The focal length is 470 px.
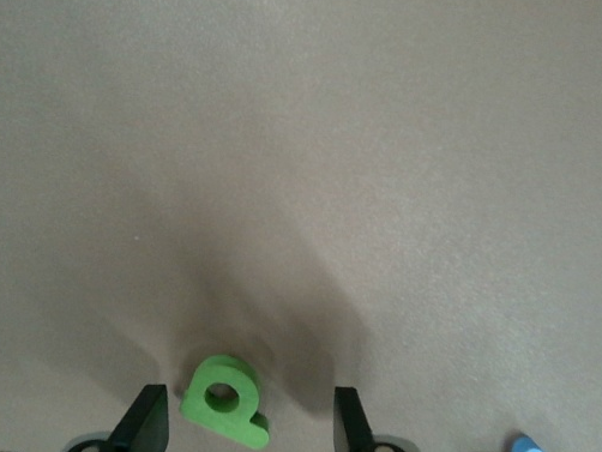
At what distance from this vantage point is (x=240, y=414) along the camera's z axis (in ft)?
0.483

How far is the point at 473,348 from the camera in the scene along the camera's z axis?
16.0 cm

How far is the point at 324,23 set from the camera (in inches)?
5.60

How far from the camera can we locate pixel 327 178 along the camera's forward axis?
5.85 inches

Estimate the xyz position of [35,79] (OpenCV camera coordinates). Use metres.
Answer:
(-0.081, -0.045, 0.139)

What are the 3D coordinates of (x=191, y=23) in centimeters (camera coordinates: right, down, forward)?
(-3.3, -6.0, 14.0)

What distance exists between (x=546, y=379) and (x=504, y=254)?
4.9 centimetres

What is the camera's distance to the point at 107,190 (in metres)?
0.145

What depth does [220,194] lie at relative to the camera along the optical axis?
0.147m

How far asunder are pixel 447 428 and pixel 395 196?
85mm

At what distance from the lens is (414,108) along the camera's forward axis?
147 millimetres

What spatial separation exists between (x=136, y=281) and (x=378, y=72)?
101 mm

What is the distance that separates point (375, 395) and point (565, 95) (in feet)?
0.375

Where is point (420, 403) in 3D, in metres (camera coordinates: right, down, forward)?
(0.042, 0.062, 0.161)

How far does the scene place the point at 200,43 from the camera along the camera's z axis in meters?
0.141

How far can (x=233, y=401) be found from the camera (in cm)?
15.2

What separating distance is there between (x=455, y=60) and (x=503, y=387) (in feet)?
0.363

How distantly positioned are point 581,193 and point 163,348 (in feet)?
0.479
